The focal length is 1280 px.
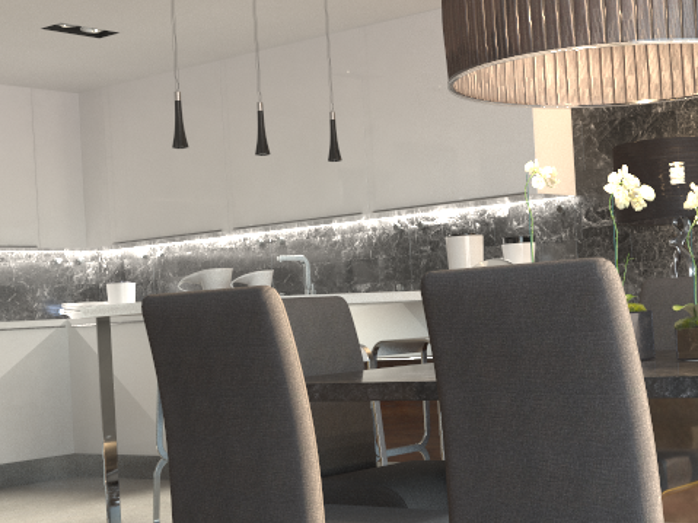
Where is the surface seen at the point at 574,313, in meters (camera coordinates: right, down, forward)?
(0.33, 0.08, 1.86)

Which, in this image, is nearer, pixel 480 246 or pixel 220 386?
pixel 220 386

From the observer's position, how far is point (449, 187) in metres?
6.75

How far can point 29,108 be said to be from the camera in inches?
341

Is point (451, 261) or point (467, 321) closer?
point (467, 321)

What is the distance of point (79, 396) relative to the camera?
329 inches

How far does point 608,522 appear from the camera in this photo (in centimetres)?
187

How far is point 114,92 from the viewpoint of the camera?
8663 mm

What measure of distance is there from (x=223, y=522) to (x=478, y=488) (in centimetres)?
62

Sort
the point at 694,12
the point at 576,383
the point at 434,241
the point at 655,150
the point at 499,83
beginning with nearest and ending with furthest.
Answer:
1. the point at 576,383
2. the point at 694,12
3. the point at 499,83
4. the point at 655,150
5. the point at 434,241

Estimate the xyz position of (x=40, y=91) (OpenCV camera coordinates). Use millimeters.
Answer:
(-1967, -1101, 8721)

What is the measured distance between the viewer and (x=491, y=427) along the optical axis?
6.59ft

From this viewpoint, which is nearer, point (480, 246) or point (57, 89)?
point (480, 246)

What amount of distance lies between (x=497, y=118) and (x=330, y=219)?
4.31 ft

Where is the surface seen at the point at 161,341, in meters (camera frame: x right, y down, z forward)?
(-0.35, 0.15, 2.52)

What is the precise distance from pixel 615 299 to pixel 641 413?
0.17 meters

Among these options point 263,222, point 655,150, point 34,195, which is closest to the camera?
point 655,150

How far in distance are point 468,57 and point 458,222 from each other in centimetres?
440

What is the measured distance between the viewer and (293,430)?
2322 millimetres

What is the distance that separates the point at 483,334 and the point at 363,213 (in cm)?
520

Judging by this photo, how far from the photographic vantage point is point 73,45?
7.46 meters

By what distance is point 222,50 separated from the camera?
25.2 feet

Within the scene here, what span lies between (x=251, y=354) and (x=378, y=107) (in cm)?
486
